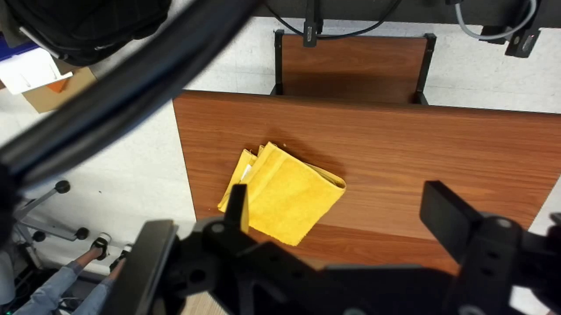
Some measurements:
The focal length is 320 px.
Can the camera see the table right now?

yes

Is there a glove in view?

no

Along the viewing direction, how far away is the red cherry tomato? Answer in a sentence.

I can't answer that: there isn't a red cherry tomato in the photo.

Depth estimate for point 486,79, please. Answer in a sentence.

Point 486,79 appears at a camera distance of 41.9 in.

how far away is point 313,207 from the towel seen at 293,192
Answer in a sentence.

The 3D distance between the towel seen at 293,192 and point 313,207 comes to 1.8 in.

